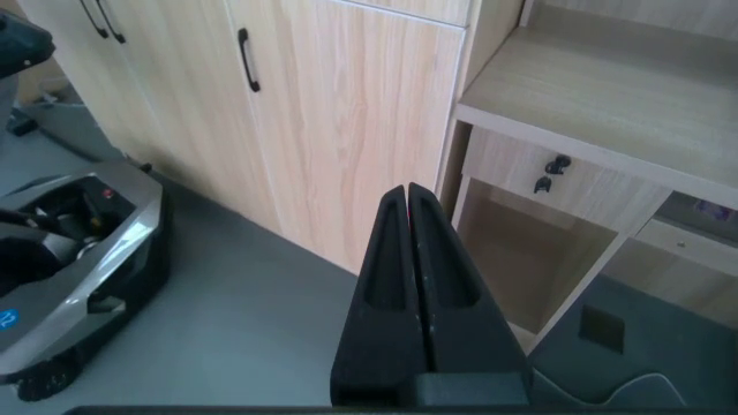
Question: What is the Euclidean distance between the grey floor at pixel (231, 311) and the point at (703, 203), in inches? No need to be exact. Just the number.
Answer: 42

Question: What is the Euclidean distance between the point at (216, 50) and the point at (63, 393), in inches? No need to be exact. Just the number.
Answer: 37

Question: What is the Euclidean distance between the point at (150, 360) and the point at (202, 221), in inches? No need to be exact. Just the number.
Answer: 18

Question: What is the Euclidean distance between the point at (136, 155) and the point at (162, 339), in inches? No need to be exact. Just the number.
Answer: 25

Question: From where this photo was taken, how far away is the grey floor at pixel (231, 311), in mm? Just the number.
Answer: 1083

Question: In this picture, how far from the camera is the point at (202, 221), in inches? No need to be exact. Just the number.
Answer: 50

